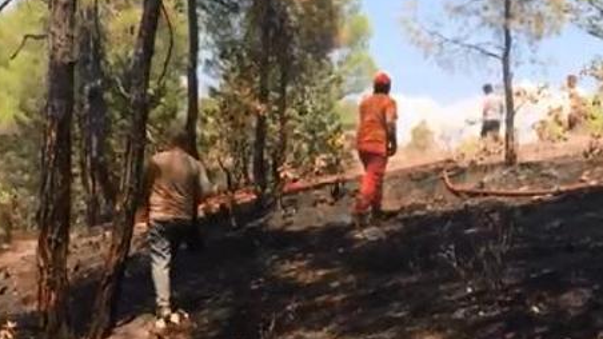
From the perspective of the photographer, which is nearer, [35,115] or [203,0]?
[203,0]

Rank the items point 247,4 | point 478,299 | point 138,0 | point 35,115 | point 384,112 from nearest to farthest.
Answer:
point 478,299
point 384,112
point 247,4
point 138,0
point 35,115

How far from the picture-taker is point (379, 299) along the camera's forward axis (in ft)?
24.2

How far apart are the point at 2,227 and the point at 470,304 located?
52.6ft

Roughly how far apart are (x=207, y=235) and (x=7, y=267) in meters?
2.95

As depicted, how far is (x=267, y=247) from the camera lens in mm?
10516

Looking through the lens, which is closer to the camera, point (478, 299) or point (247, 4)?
point (478, 299)

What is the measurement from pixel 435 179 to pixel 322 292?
6423mm

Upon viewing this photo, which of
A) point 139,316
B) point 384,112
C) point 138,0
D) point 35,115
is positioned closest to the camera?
point 139,316

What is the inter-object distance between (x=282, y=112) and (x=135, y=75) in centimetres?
757

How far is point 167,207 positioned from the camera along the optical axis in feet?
26.0

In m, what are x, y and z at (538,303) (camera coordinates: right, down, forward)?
(1.51, 0.86, 6.29)

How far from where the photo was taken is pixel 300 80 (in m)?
24.4

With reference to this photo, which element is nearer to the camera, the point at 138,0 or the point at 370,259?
the point at 370,259

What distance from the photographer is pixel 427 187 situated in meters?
13.6

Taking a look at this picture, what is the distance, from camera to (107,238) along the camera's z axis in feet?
42.7

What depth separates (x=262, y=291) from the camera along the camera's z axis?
28.1ft

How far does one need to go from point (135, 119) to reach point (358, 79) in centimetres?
3651

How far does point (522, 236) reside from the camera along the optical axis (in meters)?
8.71

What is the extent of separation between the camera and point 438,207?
1169 centimetres

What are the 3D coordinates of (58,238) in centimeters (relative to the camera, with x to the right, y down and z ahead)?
(-173, 49, 713)

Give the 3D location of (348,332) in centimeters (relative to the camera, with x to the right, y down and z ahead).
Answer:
(32, 109, 665)

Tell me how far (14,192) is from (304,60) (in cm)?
824
